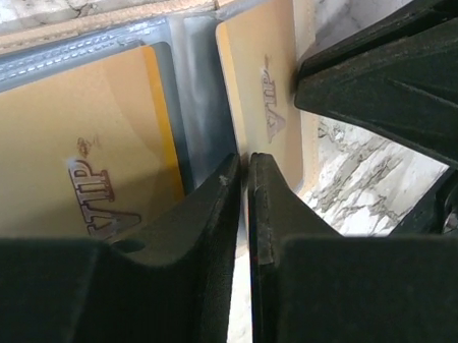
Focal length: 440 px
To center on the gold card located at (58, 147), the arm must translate left.
